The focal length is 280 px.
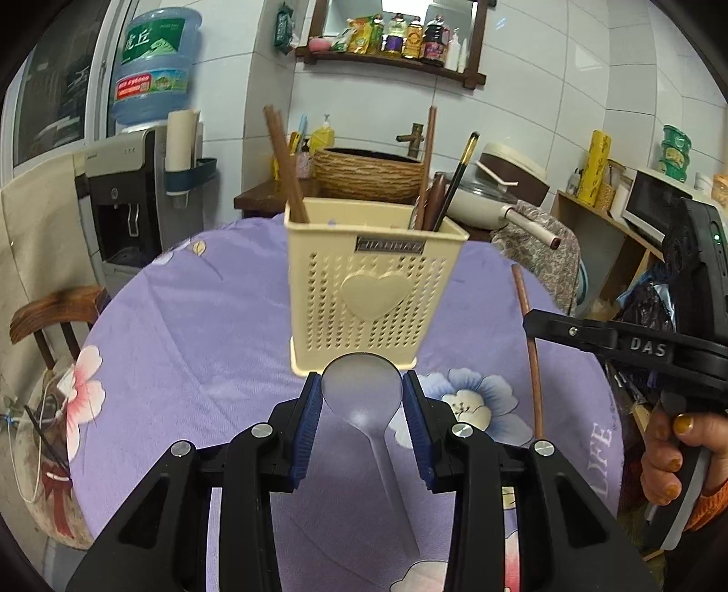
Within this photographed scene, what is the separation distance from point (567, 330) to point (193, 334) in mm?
353

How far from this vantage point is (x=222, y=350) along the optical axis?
0.272m

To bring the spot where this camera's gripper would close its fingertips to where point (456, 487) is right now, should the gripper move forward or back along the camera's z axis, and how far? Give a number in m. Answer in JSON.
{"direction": "back", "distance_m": 0.065}

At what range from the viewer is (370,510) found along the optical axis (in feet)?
0.550

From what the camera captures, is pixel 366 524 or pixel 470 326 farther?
pixel 470 326

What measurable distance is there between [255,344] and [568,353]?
43.3 centimetres

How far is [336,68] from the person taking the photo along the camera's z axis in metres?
0.842

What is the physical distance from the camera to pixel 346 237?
0.187 metres

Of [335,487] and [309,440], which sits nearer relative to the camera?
[309,440]

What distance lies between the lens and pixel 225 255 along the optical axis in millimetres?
424

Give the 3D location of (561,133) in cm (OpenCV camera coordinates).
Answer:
(92.5, -80.8, 86.5)

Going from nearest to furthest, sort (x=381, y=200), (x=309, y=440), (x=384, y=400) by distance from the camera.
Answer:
(x=309, y=440)
(x=384, y=400)
(x=381, y=200)

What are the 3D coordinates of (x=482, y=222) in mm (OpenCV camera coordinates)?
(350, -245, 745)

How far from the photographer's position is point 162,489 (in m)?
0.048

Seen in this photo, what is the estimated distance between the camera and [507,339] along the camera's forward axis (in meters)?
0.349

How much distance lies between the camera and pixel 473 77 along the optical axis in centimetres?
76.9

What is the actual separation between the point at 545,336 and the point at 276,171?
42.29 inches

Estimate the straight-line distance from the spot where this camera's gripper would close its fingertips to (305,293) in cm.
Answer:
10.1

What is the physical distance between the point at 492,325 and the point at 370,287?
24.4 cm

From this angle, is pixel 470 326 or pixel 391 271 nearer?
pixel 391 271

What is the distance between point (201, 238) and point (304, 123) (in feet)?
2.713

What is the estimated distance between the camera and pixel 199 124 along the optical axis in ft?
2.115

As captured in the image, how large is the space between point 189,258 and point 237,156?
521mm

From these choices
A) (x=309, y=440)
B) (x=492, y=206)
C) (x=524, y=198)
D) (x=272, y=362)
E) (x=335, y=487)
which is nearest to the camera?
(x=309, y=440)

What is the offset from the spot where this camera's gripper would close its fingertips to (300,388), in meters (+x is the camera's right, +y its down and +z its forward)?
(-0.061, 0.043, 0.123)

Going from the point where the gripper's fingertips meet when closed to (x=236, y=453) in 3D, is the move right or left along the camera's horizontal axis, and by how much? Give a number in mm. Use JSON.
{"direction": "left", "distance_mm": 36}

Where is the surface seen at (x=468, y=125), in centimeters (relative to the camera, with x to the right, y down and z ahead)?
(44.4, -76.7, 94.1)
